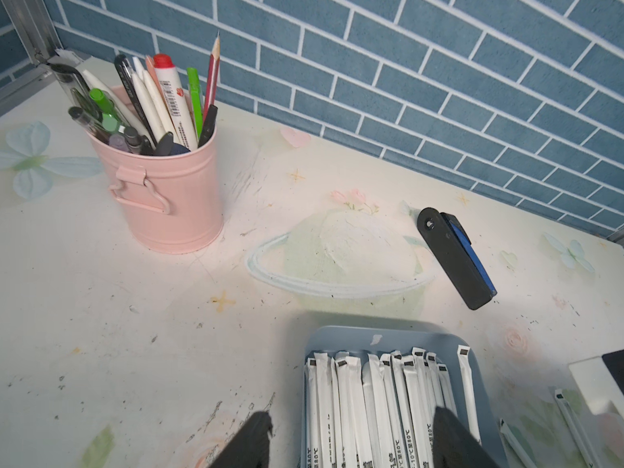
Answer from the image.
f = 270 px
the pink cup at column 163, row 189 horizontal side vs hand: Left.
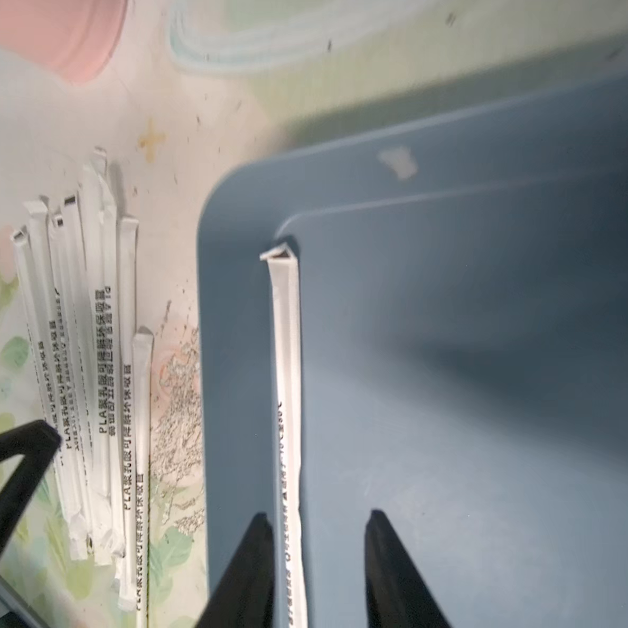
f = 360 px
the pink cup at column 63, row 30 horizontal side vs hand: Left.
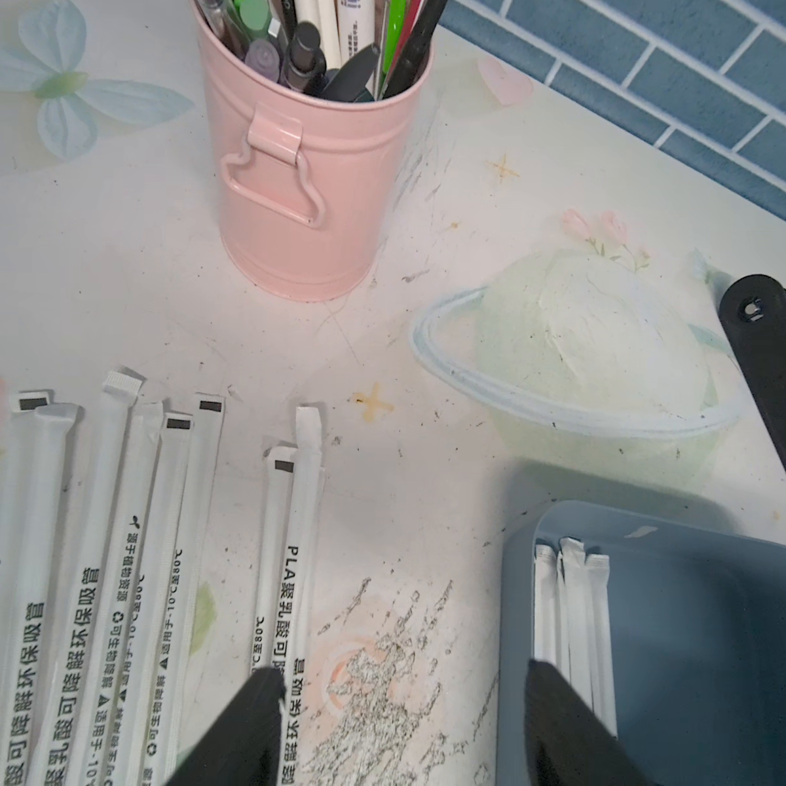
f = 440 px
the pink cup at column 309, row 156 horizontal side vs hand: Left.
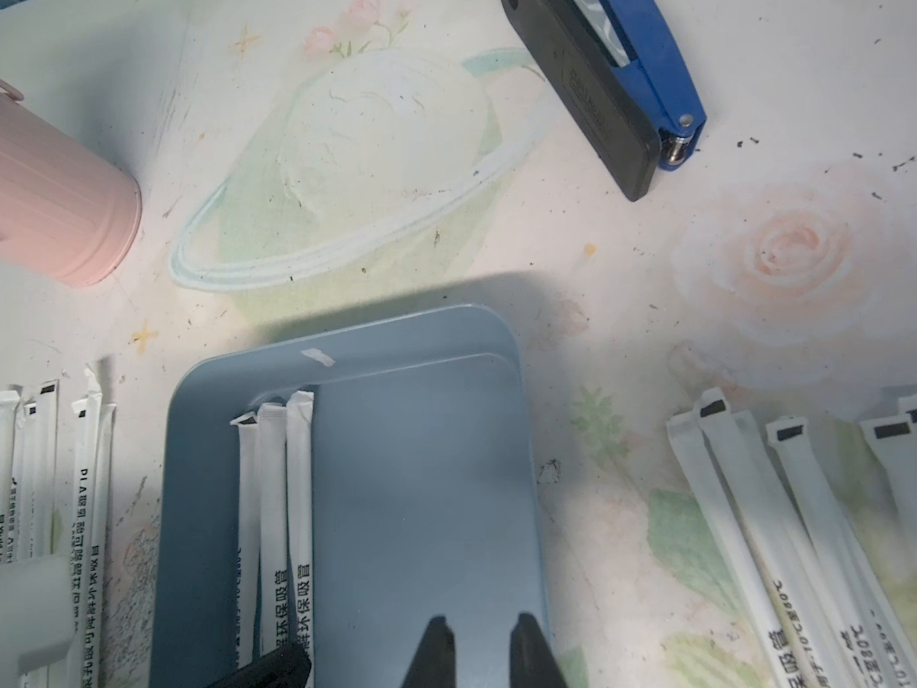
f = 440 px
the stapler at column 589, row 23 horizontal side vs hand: Right.
